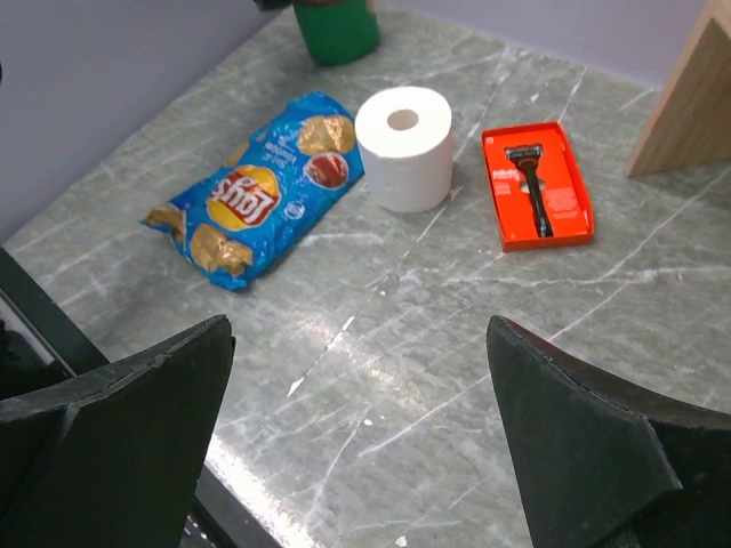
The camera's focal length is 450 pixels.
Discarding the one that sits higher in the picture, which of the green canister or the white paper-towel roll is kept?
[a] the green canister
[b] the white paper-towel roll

[b]

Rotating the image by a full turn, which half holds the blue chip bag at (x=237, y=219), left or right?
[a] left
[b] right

[a]

